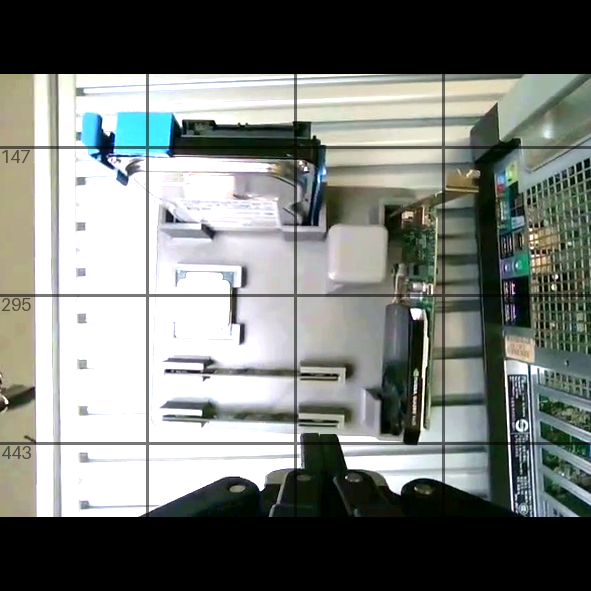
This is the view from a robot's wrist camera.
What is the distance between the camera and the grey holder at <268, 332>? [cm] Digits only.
33.1
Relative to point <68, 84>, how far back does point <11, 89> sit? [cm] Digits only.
94.4
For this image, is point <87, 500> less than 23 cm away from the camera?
No
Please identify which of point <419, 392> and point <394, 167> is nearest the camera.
point <419, 392>
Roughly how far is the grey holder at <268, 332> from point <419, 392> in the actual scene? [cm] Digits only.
12.9
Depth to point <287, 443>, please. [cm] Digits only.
33.4
